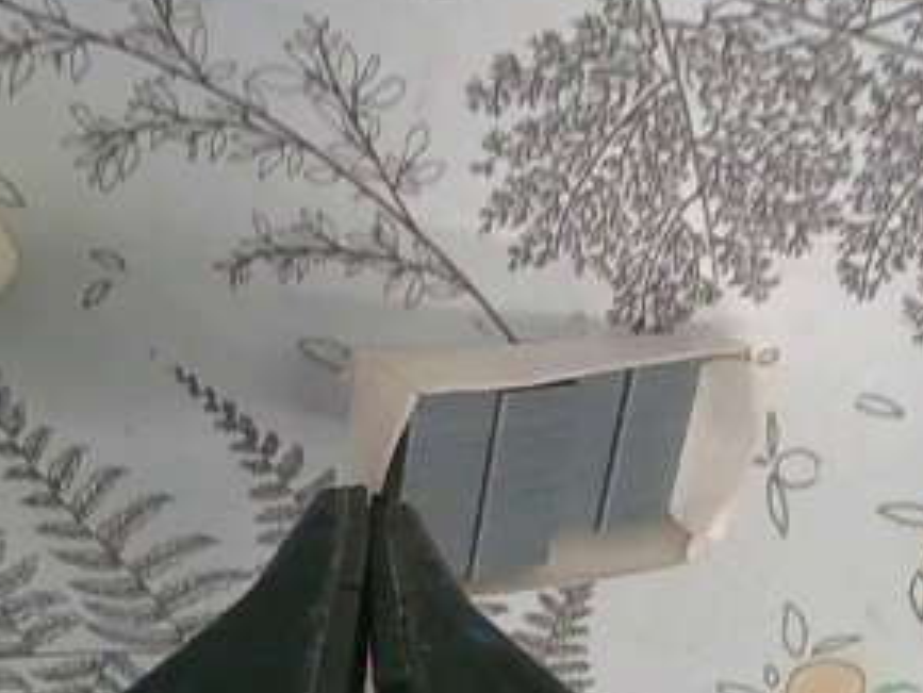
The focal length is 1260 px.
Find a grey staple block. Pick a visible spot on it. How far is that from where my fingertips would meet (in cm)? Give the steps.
Where the fingertips would meet: at (369, 524), depth ≈ 14.9 cm
Grey staple block: at (665, 391), depth ≈ 17.7 cm
Ahead = object depth − fingertip depth = 17.7 − 14.9 = 2.8 cm
Right of the fingertips ≈ 4.2 cm
Down from the fingertips ≈ -1.5 cm
Total distance = √(ahead² + right² + down²) = √(2.8² + 4.2² + (-1.5)²) = 5.3 cm
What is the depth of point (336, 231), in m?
0.17
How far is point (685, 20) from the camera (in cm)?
16.3
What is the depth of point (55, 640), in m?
0.20
